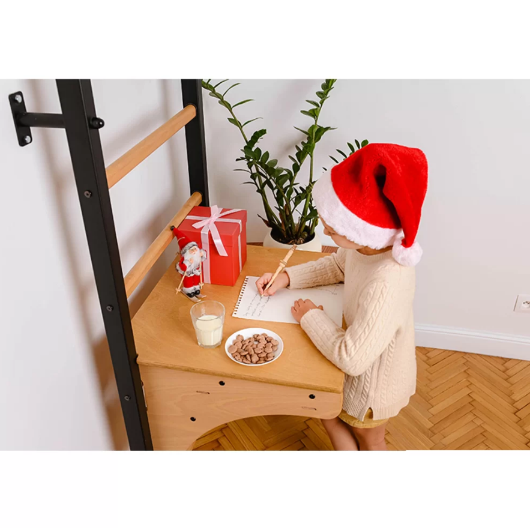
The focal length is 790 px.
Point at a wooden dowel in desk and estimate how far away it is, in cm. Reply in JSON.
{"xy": [158, 246], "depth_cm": 192.6}
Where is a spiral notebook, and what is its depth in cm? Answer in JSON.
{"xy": [286, 302], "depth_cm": 197.2}
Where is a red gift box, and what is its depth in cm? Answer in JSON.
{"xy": [218, 241], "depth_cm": 196.7}
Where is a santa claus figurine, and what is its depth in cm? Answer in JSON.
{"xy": [189, 266], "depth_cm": 193.1}
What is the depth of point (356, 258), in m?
1.885
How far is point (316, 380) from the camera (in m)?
1.749
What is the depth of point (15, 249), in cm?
157.3
